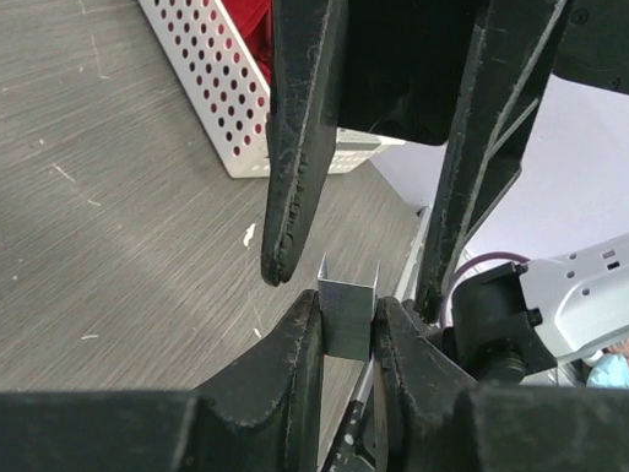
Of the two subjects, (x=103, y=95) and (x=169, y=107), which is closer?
(x=103, y=95)

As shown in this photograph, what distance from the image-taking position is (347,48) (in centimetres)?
15.5

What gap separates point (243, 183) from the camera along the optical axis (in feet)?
1.580

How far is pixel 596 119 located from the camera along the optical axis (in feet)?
1.990

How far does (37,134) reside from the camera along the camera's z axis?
35.8 cm

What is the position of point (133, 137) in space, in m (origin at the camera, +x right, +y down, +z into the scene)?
(-0.138, -0.075, 0.416)

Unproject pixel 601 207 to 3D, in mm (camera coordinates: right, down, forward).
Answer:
(369, -36, 654)

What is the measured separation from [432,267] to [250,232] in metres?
0.351

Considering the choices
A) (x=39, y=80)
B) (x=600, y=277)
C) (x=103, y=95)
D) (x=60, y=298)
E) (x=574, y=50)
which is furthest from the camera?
(x=103, y=95)

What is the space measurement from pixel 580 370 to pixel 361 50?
83.2 centimetres

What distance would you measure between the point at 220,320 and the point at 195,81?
221 millimetres

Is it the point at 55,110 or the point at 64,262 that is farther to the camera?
the point at 55,110

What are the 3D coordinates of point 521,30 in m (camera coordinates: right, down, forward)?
(0.046, -0.046, 0.115)

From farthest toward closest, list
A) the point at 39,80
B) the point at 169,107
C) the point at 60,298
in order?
the point at 169,107 → the point at 39,80 → the point at 60,298

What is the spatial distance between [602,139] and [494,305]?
344 millimetres

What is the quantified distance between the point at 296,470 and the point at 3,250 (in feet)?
0.931

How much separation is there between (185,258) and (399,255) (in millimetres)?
296

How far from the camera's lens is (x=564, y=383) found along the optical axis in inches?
29.79

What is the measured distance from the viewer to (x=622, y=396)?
3.3cm

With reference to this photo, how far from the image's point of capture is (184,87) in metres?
0.488

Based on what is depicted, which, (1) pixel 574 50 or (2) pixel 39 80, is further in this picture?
(2) pixel 39 80

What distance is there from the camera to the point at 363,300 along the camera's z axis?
0.413ft

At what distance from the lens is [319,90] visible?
122 millimetres
